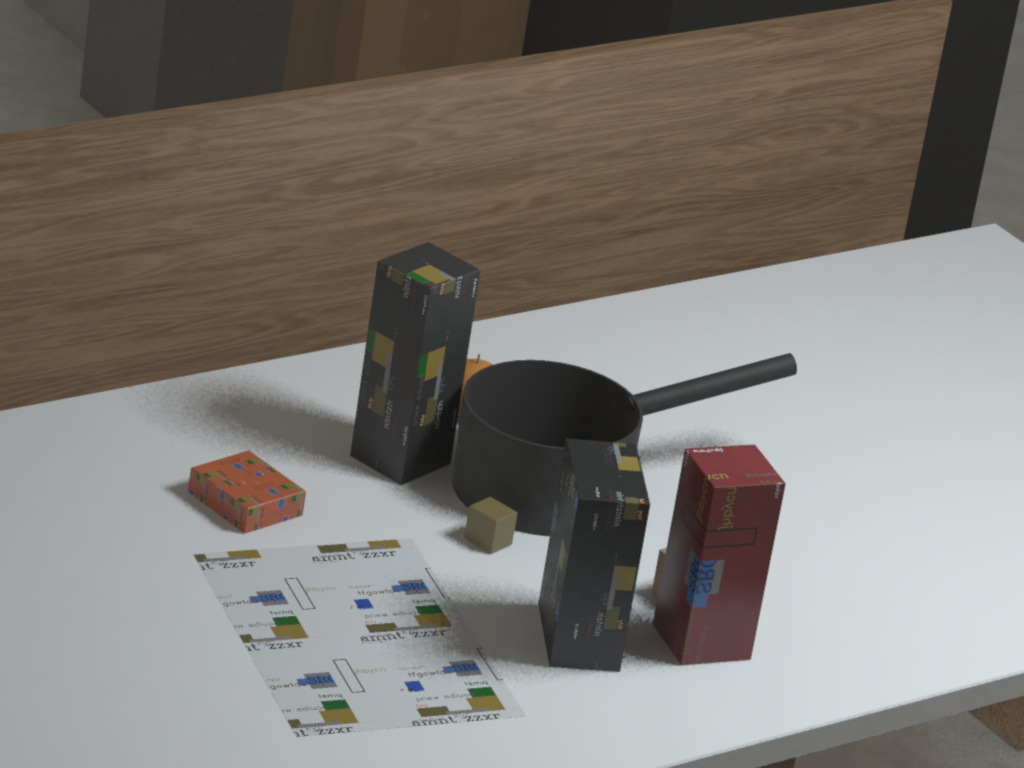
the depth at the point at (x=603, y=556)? About 3.72 metres
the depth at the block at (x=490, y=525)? About 3.92 metres
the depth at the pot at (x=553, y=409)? About 4.10 metres
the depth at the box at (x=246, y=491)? About 3.92 metres
